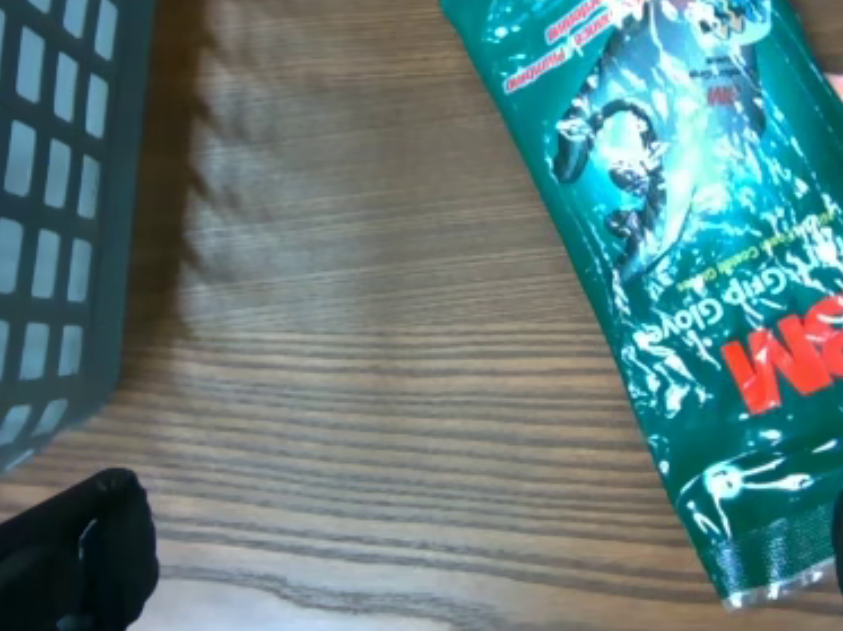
Input: Tell me whether the jaws would still fall short of the green packet at pixel (823,358) once pushed 10 centimeters along their axis. (Y/N)
Output: Y
Input: How far does the green packet at pixel (823,358) sit to either side of the jaws? Tell me briefly.
Output: It comes to 11.9 centimeters to the right.
